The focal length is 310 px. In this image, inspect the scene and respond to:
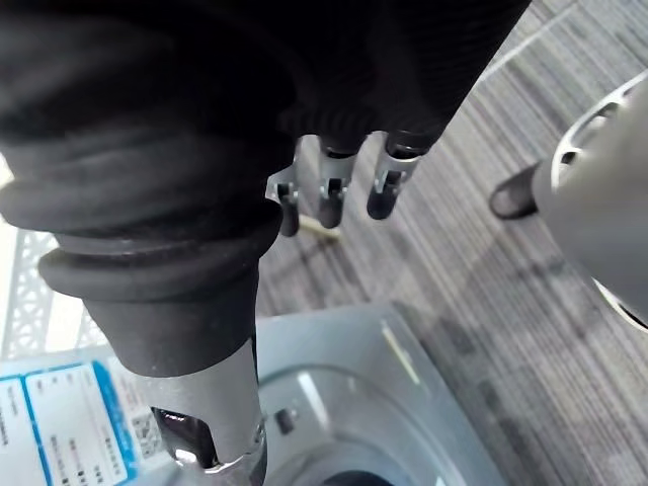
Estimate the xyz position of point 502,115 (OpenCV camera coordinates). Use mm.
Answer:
(330, -248, 543)

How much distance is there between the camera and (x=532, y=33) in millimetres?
524

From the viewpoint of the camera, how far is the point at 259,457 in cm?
9.7

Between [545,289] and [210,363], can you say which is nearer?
[210,363]

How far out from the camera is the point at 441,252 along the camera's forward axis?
0.586 meters

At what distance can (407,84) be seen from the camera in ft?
0.208

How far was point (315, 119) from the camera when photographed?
65 mm

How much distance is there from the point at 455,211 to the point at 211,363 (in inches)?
23.37

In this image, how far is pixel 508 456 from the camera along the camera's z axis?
51.3cm

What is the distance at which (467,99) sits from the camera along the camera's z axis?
1.880 feet

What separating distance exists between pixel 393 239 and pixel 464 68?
1.921ft

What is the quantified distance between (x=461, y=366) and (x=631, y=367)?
9.25 inches

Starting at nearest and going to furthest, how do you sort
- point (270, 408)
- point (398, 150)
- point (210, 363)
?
1. point (210, 363)
2. point (398, 150)
3. point (270, 408)

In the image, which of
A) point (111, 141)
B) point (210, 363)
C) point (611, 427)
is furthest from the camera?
point (611, 427)

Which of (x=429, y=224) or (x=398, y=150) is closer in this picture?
(x=398, y=150)

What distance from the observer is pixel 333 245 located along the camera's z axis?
27.72 inches

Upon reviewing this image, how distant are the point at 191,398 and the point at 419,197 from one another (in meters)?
0.610

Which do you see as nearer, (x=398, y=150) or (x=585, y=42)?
(x=398, y=150)

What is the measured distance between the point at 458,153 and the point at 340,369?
47.0 centimetres

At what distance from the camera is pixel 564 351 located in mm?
486

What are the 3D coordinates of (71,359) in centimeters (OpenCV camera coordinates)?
(-17.0, 7.2, 21.2)

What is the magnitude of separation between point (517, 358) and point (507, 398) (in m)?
0.070

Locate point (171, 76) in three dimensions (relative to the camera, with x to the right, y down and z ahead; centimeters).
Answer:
(-1.8, -2.3, 3.9)
